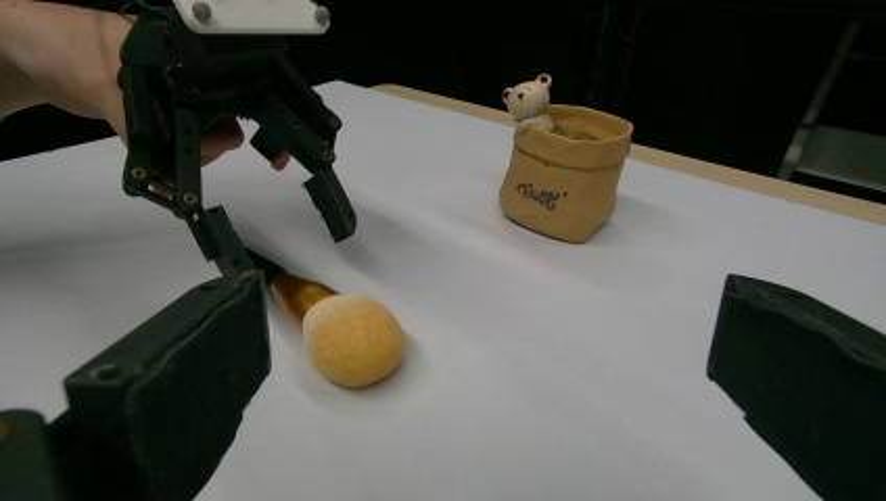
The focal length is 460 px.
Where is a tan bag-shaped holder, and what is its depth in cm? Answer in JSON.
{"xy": [567, 161], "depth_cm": 29.2}
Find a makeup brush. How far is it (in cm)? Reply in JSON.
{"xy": [352, 330], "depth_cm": 21.1}
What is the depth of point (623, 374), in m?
0.225
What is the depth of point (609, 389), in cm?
21.8
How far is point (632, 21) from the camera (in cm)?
164.0
